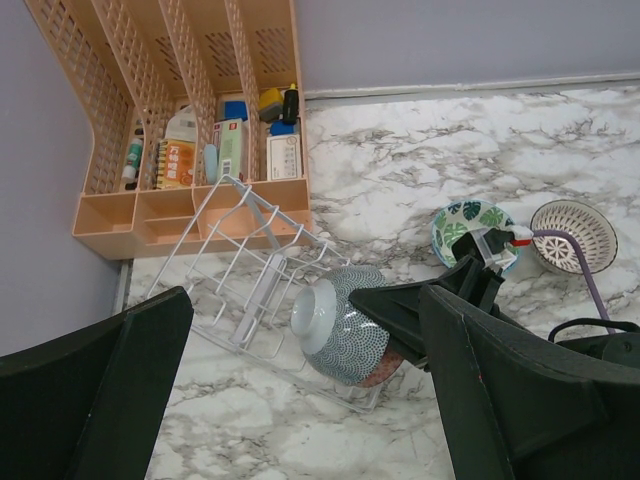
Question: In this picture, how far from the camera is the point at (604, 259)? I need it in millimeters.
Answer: Looks like 525 mm.

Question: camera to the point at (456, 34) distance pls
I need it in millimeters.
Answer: It's about 642 mm away.

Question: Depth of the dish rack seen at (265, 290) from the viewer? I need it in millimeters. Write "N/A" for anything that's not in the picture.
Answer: I'd say 574 mm.

